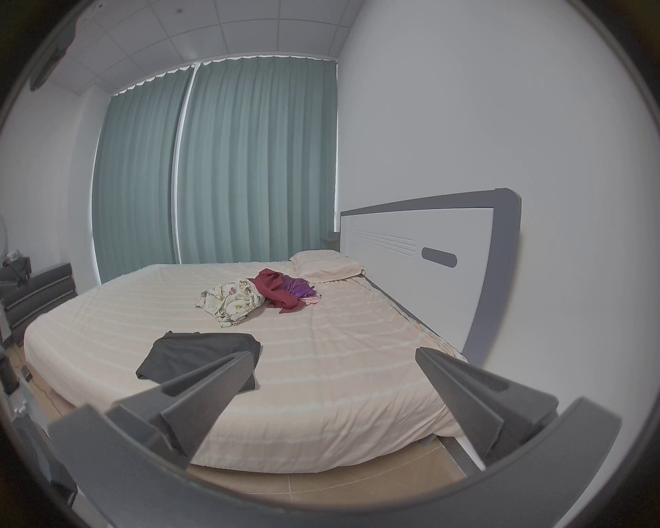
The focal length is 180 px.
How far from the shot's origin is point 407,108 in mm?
572

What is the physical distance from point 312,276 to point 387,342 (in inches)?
25.10

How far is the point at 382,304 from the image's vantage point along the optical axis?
784 mm

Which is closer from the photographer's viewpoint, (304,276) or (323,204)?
(304,276)

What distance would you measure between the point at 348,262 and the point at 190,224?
1747 millimetres

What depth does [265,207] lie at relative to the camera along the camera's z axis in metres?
1.766

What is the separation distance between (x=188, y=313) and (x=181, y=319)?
5.2 cm

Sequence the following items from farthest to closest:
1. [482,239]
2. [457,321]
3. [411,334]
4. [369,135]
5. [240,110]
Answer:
[240,110]
[369,135]
[411,334]
[457,321]
[482,239]

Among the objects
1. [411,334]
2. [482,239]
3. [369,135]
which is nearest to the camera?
[482,239]

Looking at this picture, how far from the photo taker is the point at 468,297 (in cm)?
38.7

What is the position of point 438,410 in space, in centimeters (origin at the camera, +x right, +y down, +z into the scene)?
(28.3, 37.7, 33.4)

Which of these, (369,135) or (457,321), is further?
(369,135)

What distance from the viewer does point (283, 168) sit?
5.631 feet

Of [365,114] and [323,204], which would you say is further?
[323,204]

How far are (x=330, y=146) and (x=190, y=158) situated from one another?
156.1cm

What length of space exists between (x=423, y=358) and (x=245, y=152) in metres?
2.144

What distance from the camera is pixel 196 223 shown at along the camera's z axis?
63.97 inches

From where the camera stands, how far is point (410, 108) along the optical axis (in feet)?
1.807

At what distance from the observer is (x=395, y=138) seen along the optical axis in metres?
0.702

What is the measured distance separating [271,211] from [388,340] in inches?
67.22

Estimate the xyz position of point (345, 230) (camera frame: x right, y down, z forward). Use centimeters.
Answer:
(13.6, -29.4, 150.4)

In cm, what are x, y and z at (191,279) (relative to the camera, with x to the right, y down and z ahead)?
(-94.8, 10.3, 103.4)

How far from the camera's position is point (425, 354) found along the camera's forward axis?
83 millimetres
